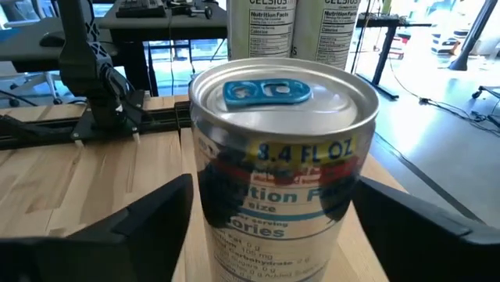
Starting at the camera, which would the arm touch after the longer straight move, the can at (261, 19) or the canned beverage at (283, 110)?
The can
Which fits the blank to make this false, closer to or farther from: 'the canned beverage at (283, 110) is ___ the camera than the can at (261, 19)'?
Farther from
